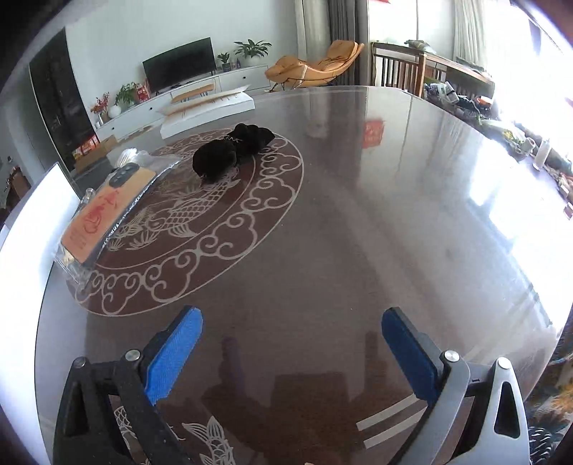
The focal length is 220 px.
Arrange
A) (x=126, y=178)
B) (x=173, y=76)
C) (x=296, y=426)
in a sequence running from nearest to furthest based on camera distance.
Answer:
(x=296, y=426) → (x=126, y=178) → (x=173, y=76)

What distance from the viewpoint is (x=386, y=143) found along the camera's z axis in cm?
26.6

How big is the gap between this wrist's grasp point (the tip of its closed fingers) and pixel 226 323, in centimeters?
4.5

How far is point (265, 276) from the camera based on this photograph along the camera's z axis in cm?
15.4

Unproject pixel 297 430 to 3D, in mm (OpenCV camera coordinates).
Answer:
(4, 103, 89)

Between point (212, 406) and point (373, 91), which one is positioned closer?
point (212, 406)

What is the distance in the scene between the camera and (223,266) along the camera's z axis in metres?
0.161

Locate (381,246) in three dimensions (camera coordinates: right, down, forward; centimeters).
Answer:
(7.1, 0.2, 16.0)

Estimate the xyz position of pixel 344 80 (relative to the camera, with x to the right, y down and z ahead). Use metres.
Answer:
(0.622, -1.866, 1.962)

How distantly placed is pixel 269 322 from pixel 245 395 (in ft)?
0.161

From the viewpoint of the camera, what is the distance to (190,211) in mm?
204

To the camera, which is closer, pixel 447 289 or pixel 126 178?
pixel 447 289

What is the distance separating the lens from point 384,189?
0.202 meters

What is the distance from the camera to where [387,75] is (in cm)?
161.0

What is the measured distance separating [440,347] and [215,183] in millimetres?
256

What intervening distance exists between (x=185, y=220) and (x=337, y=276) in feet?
0.492

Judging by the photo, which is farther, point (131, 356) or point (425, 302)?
point (425, 302)

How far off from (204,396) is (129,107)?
10.555ft

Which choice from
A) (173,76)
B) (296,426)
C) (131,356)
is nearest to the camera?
(131,356)

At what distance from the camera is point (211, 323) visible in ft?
0.439

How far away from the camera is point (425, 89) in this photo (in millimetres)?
632

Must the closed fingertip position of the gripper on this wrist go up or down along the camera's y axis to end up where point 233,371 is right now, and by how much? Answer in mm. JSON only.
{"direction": "down", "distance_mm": 40}

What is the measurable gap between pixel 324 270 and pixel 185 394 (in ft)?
0.416

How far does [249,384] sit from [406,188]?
22.1 centimetres

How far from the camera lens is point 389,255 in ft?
0.507

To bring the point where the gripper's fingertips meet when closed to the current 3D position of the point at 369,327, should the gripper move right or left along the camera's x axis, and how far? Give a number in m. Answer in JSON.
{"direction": "right", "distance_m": 0.048}

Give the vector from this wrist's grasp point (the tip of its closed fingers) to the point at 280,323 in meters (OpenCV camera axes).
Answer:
(-0.007, 0.013, 0.002)
